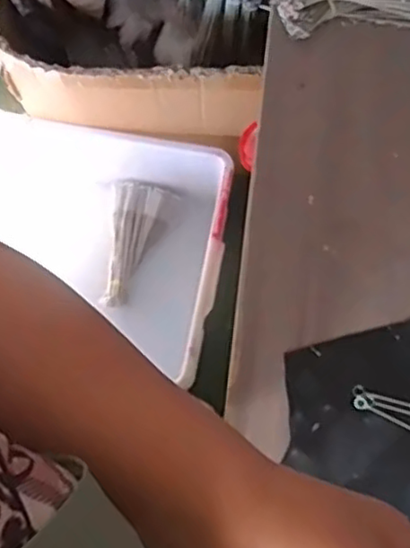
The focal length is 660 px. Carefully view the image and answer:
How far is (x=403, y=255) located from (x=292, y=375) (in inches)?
6.29

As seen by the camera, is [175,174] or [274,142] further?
[175,174]

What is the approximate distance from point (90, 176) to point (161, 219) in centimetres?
17.2

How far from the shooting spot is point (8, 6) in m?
0.987

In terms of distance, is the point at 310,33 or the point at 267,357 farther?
the point at 310,33

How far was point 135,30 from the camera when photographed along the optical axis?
1.133m

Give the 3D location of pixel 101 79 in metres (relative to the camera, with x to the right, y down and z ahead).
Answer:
(-0.148, -0.281, 0.935)

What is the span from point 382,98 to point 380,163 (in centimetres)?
7.1

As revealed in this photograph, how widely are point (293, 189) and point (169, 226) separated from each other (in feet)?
2.225

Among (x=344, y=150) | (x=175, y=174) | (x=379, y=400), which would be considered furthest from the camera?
(x=175, y=174)

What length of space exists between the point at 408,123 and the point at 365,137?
4.8 centimetres

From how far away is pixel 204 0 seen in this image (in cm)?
101.4

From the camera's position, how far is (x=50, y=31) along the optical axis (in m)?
1.122

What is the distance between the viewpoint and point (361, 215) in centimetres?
64.7

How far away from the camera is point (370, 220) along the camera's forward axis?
0.646m

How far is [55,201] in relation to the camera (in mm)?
1358

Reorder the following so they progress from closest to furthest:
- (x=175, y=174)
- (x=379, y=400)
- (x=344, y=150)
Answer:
(x=379, y=400) → (x=344, y=150) → (x=175, y=174)

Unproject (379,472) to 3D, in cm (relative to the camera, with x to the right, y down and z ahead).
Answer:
(15.5, 17.4, 59.4)

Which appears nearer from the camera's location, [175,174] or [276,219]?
[276,219]

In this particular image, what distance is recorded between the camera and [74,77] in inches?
37.13

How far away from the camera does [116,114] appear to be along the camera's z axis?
106.3cm

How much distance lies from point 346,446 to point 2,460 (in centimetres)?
42.8

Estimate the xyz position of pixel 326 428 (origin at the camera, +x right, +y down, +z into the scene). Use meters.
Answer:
(0.109, 0.138, 0.601)
